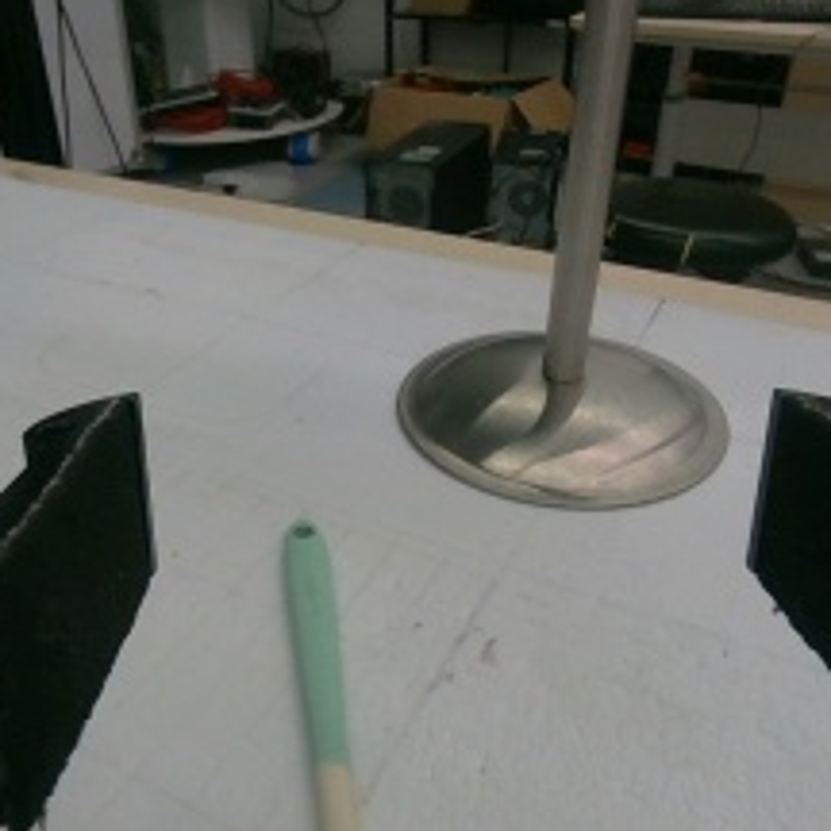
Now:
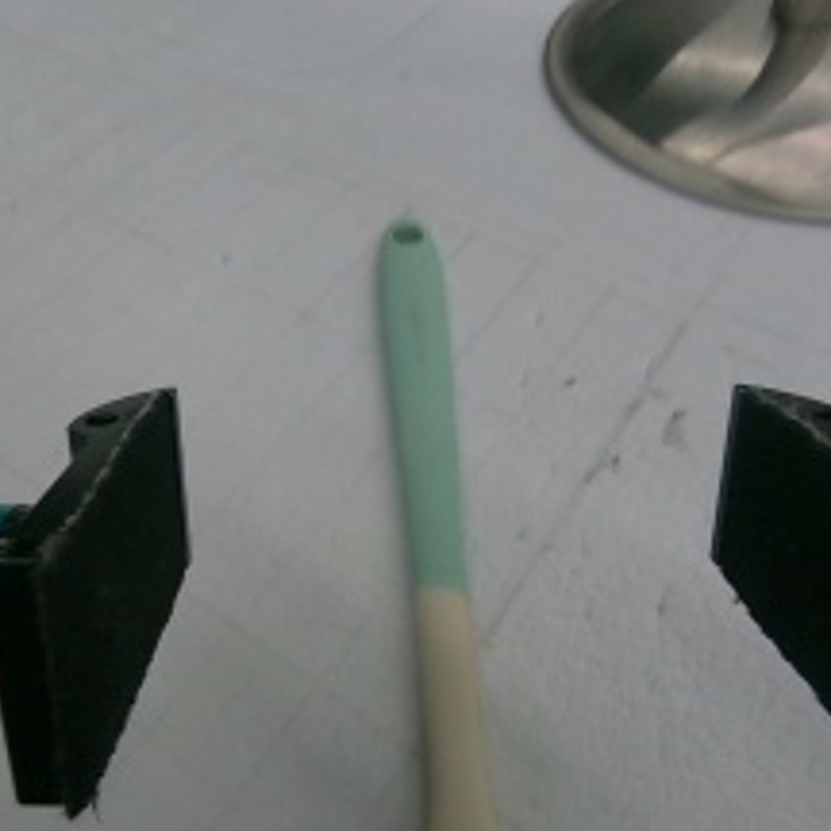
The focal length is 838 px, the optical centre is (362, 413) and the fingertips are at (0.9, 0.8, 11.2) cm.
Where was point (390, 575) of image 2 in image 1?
[297, 760]
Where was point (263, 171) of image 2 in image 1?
[200, 491]
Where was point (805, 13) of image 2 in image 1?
[563, 370]
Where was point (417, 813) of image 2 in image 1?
out of view
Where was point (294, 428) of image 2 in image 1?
[228, 668]
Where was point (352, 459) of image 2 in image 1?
[269, 686]
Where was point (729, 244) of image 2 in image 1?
[523, 526]
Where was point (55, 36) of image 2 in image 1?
[40, 398]
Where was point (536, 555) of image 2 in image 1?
[397, 742]
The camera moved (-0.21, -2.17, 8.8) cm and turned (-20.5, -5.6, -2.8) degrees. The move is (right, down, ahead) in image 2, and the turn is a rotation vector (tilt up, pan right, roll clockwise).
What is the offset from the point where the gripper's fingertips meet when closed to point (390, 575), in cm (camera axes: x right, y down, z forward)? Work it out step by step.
Match in image 1: (297, 760)
Lens distortion: small
Without the rotation = (297, 760) rotated by (20.5, 5.6, 2.8) degrees = (373, 440)
Parallax in y = 440 - 575 = -135 px
Pixels from centre = 440 - 413 = 27 px
Depth = (focal length * move down - pixels from centre * move ahead) / parallax = (838 * (-2.17) - 27 * 8.8) / (-135) = (-1818.46 - 237.6) / (-135) = -2056.06 / (-135) = 15.2 cm
Right of the camera = (x - centre x) * depth / focal length = (390 - 362) * 15.2 / 838 = 0.5 cm
Down from the camera = (y - centre y) * depth / focal length = (575 - 413) * 15.2 / 838 = 2.9 cm
From the fingertips = (right, down, depth) - fingertips = (0.5, 2.9, 15.2) - (0.9, 0.8, 11.2) = (-0.4, 2.1, 4.0) cm
Would closing now pinch that exact spot? no
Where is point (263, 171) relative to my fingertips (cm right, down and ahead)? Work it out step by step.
Match in image 1: (200, 491)
Lens distortion: small
Without the rotation = (200, 491) rotated by (20.5, 5.6, 2.8) degrees = (284, 180)
Parallax in x = 284 - 263 = 21 px
Pixels from centre = 284 - 362 = -78 px
Depth = (focal length * move right - pixels from centre * move ahead) / parallax = (838 * (-0.21) - (-78) * 8.8) / 21 = (-175.98 - (-686.4)) / 21 = 510.42 / 21 = 24.3 cm
Right of the camera = (x - centre x) * depth / focal length = (263 - 362) * 24.3 / 838 = -2.9 cm
Down from the camera = (y - centre y) * depth / focal length = (171 - 413) * 24.3 / 838 = -7.0 cm
From the fingertips = (right, down, depth) - fingertips = (-2.9, -7.0, 24.3) - (0.9, 0.8, 11.2) = (-3.8, -7.8, 13.1) cm
Would closing now pinch that exact spot? no
